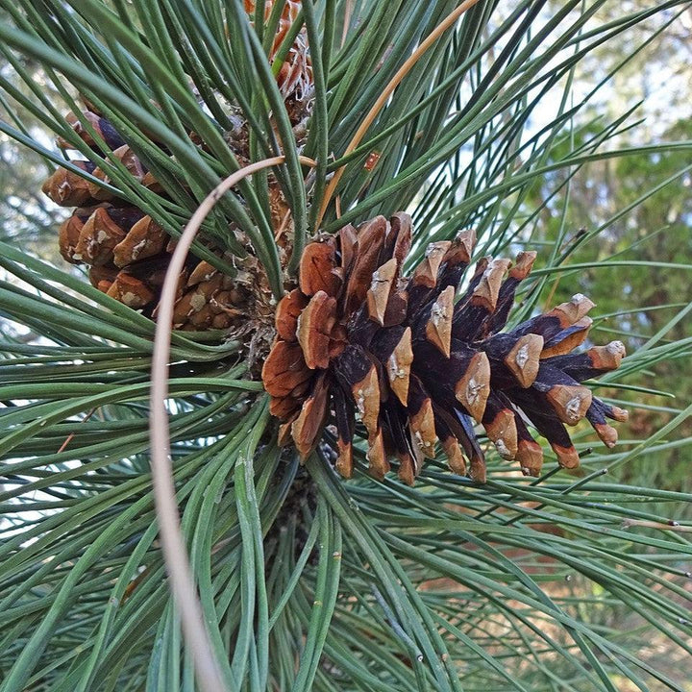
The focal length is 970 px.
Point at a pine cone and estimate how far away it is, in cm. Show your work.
Location: (430, 358)
Opposite edges: (277, 326), (626, 412)
Apparent span = sqrt((626 - 277)^2 + (412 - 326)^2) = 359 px
Physical span: about 7.2 cm
Depth = focal length * physical span / apparent span = 970 * 7.2 / 359 = 19.5 cm
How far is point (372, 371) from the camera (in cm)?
18.9
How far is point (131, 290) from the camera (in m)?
0.211
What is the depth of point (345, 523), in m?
0.202
